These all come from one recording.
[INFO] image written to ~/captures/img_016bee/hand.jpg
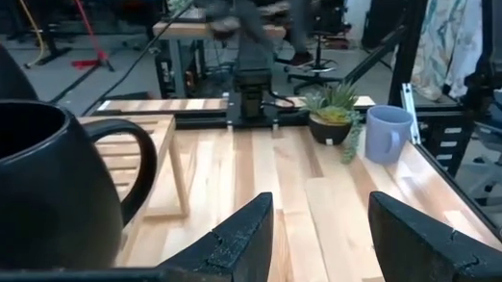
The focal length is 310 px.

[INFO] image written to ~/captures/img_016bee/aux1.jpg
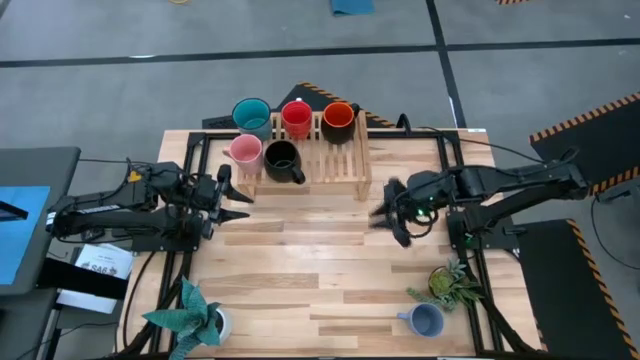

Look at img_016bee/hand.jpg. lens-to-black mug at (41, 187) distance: 13.7 centimeters.
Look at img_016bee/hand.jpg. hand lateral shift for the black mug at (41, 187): 12.2 centimeters left.
